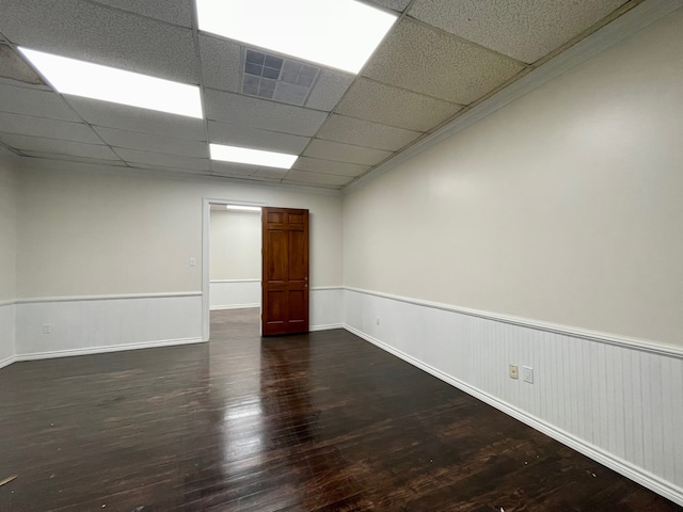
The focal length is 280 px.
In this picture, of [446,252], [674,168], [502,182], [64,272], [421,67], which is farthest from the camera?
[64,272]

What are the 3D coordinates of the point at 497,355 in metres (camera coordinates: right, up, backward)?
(1.39, -0.88, -2.48)

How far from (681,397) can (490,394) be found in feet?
4.14

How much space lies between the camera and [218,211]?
25.0 feet

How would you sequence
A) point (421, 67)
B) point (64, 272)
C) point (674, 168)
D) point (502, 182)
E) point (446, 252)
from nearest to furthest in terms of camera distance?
point (674, 168), point (421, 67), point (502, 182), point (446, 252), point (64, 272)

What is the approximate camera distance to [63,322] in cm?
387

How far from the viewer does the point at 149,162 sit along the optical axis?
3.96 metres

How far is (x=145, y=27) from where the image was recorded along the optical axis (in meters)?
1.64

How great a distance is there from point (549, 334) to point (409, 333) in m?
1.73

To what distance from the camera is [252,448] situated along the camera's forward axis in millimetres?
1956

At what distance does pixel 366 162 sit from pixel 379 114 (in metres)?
1.33

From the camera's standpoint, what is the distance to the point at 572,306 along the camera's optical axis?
196 centimetres

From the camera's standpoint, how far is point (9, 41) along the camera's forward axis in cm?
173

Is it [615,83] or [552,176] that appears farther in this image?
[552,176]

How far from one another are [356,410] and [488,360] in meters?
1.28

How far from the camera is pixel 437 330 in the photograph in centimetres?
317

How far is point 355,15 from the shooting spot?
1.62 metres

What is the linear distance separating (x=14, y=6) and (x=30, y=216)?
11.2ft

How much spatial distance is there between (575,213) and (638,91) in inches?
29.3

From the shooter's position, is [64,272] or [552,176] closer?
[552,176]

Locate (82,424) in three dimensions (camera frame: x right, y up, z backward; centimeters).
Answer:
(-209, -136, -227)

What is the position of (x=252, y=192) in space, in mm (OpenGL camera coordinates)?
(-1579, 1125, -4969)

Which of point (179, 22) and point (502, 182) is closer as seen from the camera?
point (179, 22)
